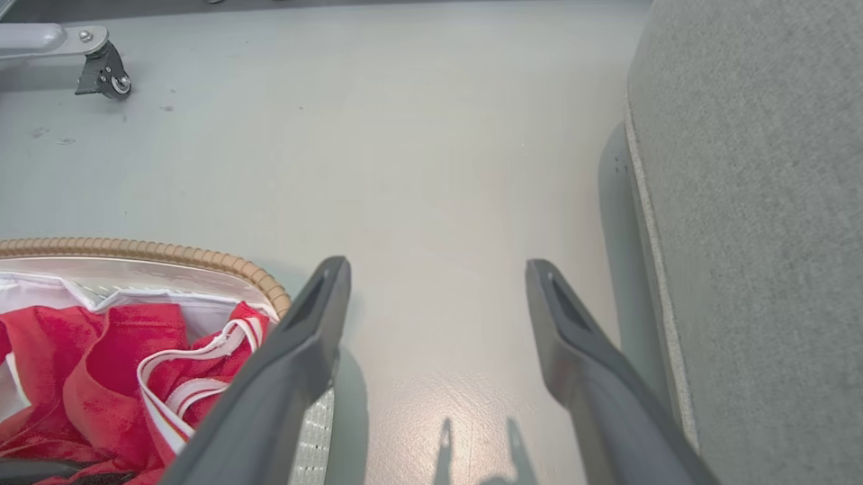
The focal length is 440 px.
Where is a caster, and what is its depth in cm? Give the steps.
Pixel: (103, 79)
Edge pixels: (102, 94), (109, 43)
Size in pixels = √((109 − 102)² + (94 − 43)²) = 51 px
Physical size ≈ 6.2 cm
Distance = focal length × physical size / size in pixels = 440 × 6.2 / 51 = 53.5 cm
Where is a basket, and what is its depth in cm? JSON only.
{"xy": [107, 264], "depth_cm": 29.0}
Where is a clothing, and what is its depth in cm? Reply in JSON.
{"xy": [122, 387], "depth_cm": 26.4}
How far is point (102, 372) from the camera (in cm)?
26.2
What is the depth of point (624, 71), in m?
0.494
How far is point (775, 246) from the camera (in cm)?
16.2
